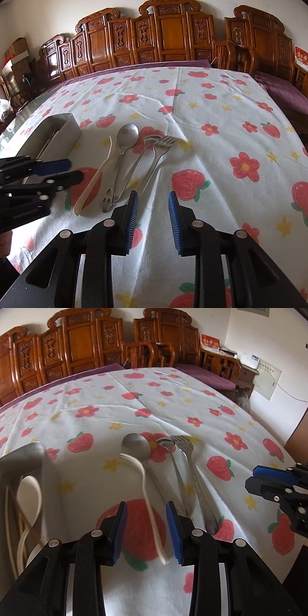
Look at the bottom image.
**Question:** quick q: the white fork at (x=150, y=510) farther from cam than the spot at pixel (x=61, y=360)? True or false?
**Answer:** False

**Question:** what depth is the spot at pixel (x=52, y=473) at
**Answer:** 15.0cm

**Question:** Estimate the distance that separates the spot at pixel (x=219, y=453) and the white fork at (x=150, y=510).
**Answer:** 16.0cm

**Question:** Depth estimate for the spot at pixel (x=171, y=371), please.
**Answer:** 56.5cm

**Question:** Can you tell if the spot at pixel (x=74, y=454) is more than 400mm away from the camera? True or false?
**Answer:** False

